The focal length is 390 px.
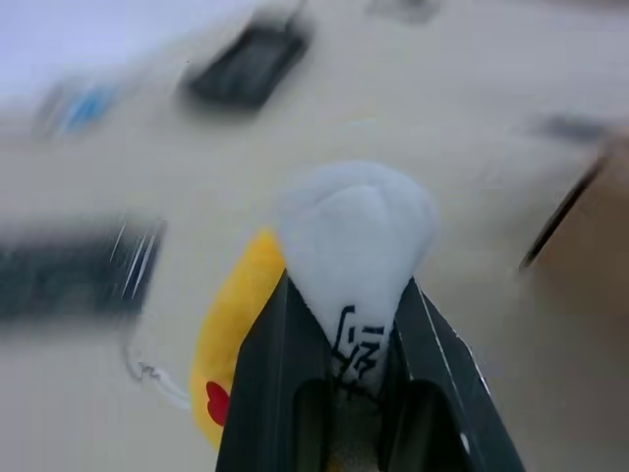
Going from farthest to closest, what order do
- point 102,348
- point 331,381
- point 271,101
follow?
1. point 271,101
2. point 102,348
3. point 331,381

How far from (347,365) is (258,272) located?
0.043 metres

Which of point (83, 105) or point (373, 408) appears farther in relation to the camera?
point (83, 105)

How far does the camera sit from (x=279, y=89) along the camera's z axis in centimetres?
42.6

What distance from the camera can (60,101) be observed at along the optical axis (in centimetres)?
45.5

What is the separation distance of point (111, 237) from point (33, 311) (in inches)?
2.72

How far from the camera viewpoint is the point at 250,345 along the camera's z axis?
61 mm

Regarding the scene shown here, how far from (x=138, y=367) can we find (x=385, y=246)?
211 millimetres

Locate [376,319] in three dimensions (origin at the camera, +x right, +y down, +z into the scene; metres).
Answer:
(0.010, 0.013, 0.061)

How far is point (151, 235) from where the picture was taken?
0.290m

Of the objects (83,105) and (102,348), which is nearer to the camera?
(102,348)

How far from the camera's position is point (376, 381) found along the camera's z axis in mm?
63

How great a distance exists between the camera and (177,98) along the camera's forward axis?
0.435 meters

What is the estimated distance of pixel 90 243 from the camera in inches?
11.19

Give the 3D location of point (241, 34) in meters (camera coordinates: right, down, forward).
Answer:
(-0.099, -0.277, 0.523)

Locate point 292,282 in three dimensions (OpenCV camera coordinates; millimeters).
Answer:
(-4, 8, 69)

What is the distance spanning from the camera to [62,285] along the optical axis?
0.265 meters

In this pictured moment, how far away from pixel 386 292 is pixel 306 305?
1.3cm

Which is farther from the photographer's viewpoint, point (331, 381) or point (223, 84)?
point (223, 84)

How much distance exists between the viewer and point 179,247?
0.924 ft

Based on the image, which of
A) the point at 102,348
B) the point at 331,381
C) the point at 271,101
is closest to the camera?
the point at 331,381
